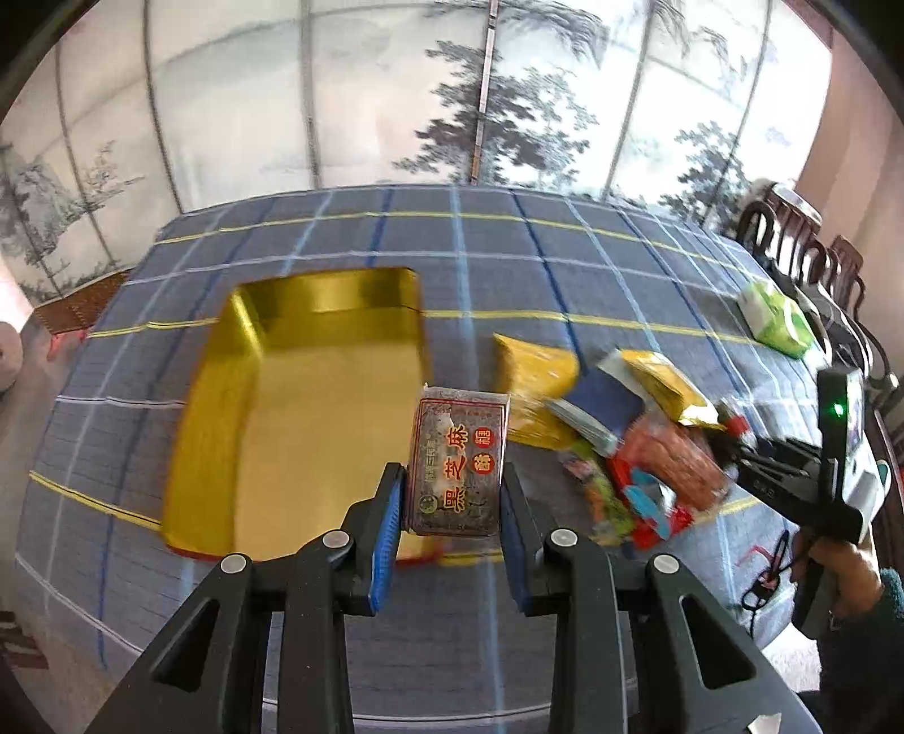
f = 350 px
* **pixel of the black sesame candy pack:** [459, 461]
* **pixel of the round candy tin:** Not in view.
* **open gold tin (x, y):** [305, 418]
